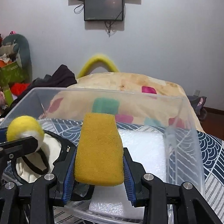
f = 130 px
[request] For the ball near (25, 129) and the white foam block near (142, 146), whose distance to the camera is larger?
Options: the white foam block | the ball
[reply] the white foam block
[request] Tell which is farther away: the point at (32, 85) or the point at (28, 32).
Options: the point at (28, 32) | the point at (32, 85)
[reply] the point at (28, 32)
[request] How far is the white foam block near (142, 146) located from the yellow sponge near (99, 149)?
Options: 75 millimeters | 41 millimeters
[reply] 75 millimeters
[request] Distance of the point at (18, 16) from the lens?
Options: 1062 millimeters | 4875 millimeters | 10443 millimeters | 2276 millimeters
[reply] 1062 millimeters
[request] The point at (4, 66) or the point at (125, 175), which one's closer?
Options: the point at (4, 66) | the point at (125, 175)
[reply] the point at (125, 175)
